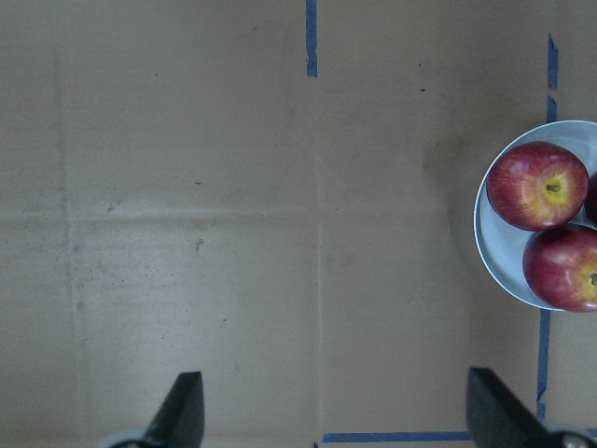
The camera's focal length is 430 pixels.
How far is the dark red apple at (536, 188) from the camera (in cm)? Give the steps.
True size ≈ 7.6 cm
Edges: (517, 227), (557, 146)
Size in the image = √((557 − 517)² + (227 − 146)²) = 90 px
Distance from the camera = focal length × true size / size in the image = 430 × 7.6 / 90 = 36.3 cm
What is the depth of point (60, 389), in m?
0.45
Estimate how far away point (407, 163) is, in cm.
43.2
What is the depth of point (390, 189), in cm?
43.4
